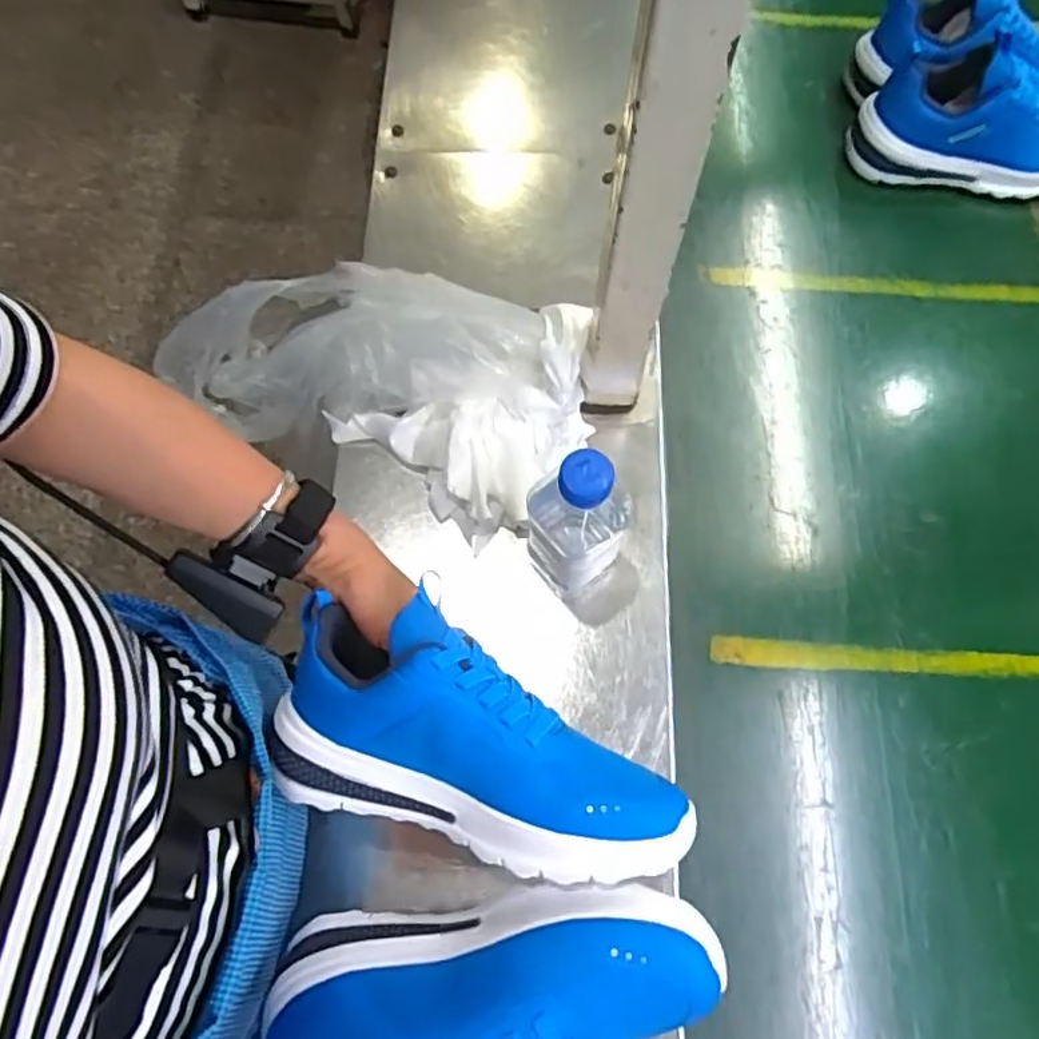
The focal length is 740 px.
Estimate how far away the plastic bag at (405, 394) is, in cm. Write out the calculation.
Edges: (220, 292), (566, 455)
True size: about 32.6 cm
Size in pixels = sqrt((566 - 220)^2 + (455 - 292)^2) = 382 px
Distance = focal length * true size / size in pixels = 740 * 32.6 / 382 = 63.2 cm
